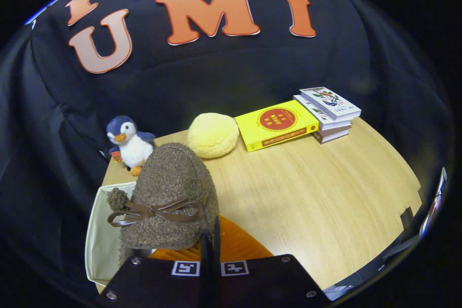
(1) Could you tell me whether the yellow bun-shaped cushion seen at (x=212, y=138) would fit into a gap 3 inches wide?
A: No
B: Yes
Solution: A
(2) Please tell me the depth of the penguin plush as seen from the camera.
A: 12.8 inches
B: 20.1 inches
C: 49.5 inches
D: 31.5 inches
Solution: B
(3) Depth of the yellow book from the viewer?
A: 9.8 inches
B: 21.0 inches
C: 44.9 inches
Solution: B
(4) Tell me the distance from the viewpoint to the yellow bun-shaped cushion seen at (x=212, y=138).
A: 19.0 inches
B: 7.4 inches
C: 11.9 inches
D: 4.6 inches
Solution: A
